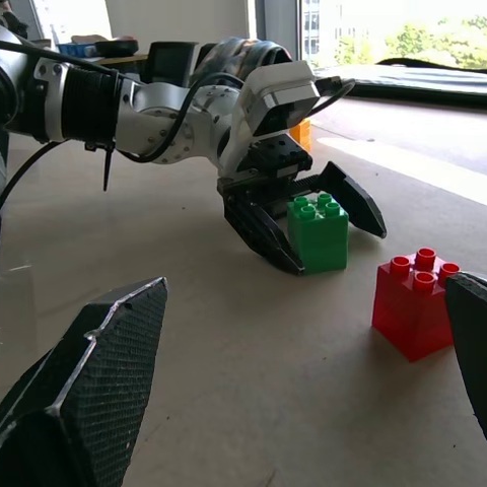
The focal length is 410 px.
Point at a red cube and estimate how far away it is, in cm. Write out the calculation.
Position in the image: (417, 302)
Edge pixels: (410, 361), (419, 249)
Size in the image = √((419 - 410)² + (361 - 249)²) = 112 px
Physical size ≈ 5.2 cm
Depth = focal length · physical size / size in the image = 410 · 5.2 / 112 = 19.0 cm
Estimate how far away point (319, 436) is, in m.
0.156
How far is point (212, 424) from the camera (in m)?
0.163
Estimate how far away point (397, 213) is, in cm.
32.3
